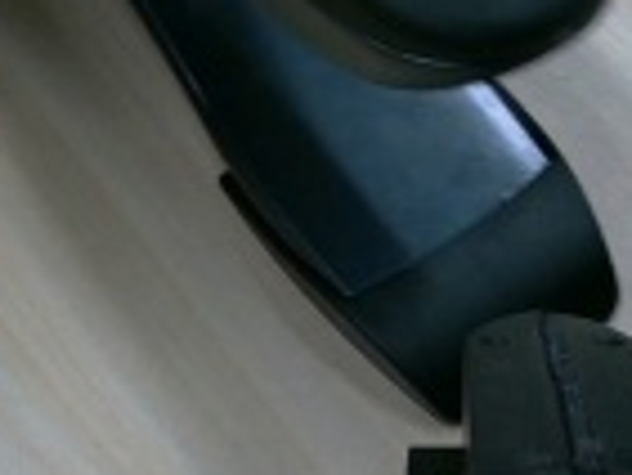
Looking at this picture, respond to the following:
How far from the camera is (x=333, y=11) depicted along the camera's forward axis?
0.093 m

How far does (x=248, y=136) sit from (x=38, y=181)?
45 millimetres

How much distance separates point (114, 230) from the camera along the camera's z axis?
0.610 ft

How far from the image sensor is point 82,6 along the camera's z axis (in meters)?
0.206

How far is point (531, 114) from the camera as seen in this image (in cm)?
18.5

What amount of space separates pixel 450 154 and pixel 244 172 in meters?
0.035

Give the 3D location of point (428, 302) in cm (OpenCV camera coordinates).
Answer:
(1.9, 1.1, 16.0)

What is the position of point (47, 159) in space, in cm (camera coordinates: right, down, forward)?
(-4.9, -1.4, 19.4)

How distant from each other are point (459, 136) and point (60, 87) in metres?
0.080

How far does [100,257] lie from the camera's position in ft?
0.604

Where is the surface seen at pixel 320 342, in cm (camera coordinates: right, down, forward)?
(0.1, 1.9, 17.2)

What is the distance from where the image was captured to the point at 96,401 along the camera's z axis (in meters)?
0.173

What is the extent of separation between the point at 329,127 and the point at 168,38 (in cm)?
3.5

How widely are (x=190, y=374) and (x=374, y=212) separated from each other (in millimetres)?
43

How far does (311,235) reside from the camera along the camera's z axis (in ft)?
0.540

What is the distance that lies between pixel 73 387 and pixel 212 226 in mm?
38

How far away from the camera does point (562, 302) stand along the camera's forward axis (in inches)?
6.39

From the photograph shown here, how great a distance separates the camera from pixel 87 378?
0.576 feet
